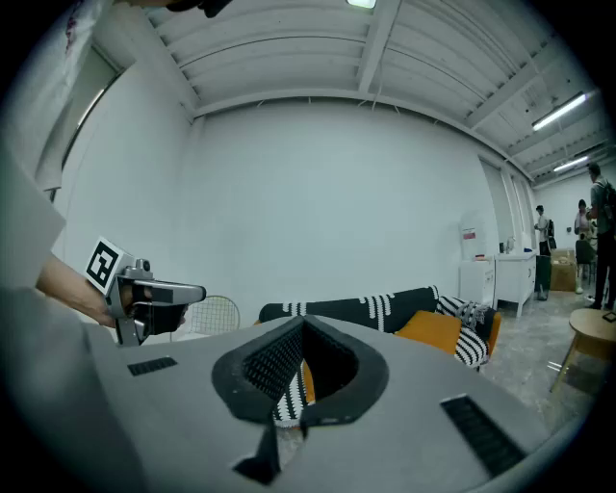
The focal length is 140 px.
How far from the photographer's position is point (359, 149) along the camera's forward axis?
4.236 ft

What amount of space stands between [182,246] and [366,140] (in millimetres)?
2236

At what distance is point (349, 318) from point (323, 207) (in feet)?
3.119

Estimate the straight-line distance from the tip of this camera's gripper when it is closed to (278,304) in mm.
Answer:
1134

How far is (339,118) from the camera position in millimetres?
1335

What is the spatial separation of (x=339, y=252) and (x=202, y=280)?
4.263 feet

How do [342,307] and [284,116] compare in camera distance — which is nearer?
[342,307]

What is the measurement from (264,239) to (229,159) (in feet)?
3.167

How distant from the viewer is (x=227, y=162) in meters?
1.305

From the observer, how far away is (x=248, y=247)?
1220 mm

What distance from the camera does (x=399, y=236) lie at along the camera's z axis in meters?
1.203

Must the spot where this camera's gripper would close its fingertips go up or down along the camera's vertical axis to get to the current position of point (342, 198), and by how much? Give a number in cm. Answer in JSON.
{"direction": "up", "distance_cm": 44.5}

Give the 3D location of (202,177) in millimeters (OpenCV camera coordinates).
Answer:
(-1117, -703, 1296)

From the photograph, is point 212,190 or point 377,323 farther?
point 212,190

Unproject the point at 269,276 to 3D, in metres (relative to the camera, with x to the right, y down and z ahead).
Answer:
(-0.306, 0.289, 1.191)

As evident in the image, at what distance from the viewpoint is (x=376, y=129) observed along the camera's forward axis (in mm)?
1319

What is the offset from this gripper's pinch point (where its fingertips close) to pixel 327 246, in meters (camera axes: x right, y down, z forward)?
(0.189, -0.025, 1.102)

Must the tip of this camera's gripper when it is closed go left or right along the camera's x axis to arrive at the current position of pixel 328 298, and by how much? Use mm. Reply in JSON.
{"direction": "right", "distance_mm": 196}

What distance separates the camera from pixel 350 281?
1176 mm

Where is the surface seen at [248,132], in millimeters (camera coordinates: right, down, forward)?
(-643, -1240, 1338)

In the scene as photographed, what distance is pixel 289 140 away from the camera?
131.2 centimetres

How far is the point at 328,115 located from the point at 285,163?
0.843 metres

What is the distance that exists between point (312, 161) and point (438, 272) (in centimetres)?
168.9

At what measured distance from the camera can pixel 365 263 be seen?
3.898ft

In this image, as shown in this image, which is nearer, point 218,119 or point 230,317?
point 230,317
